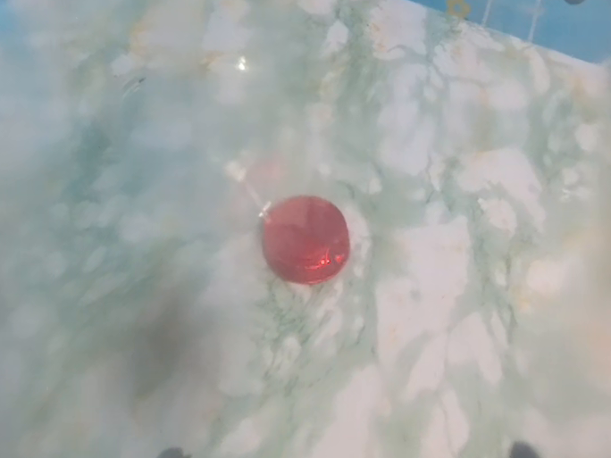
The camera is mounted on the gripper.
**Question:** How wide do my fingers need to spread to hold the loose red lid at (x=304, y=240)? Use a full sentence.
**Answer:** Side to side, the width of the loose red lid at (x=304, y=240) is about 64 mm.

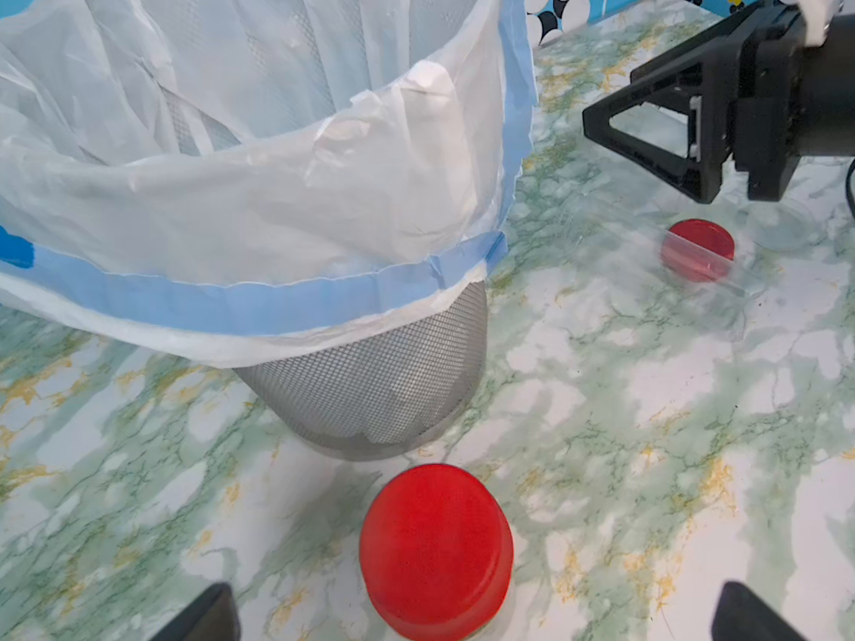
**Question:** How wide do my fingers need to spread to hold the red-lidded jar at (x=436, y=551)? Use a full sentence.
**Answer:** Side to side, the width of the red-lidded jar at (x=436, y=551) is about 68 mm.

